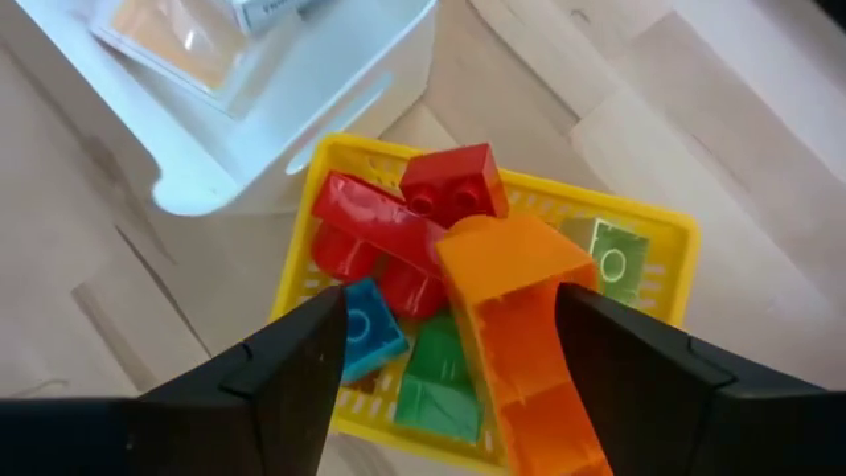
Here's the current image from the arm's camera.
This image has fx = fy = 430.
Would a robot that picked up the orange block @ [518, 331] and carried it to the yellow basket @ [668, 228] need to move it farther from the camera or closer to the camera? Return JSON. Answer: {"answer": "farther"}
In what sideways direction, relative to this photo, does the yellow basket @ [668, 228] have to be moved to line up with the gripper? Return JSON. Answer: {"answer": "left"}
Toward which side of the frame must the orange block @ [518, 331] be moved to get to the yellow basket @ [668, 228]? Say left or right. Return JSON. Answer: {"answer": "right"}
